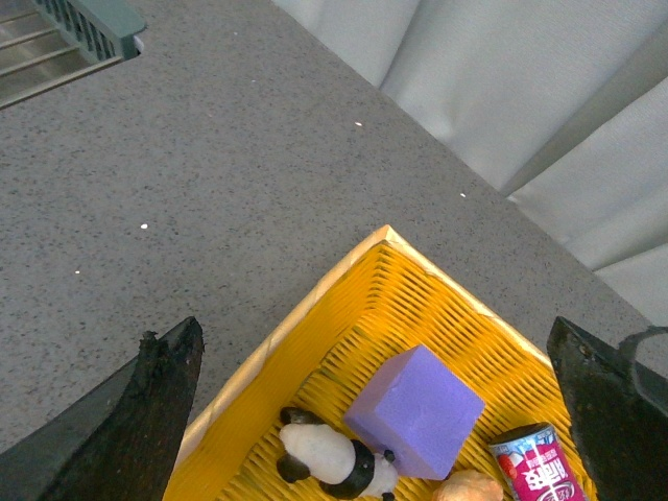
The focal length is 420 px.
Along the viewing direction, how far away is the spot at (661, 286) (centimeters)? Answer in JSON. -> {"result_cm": 41.8}
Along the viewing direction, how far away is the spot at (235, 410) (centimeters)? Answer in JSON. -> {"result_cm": 23.2}
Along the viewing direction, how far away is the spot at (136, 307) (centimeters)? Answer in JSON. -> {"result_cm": 29.8}
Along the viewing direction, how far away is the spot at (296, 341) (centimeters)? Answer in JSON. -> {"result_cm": 26.6}
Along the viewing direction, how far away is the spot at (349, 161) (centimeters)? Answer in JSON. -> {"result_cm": 42.3}
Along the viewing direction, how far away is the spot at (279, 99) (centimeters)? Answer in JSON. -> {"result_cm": 43.3}
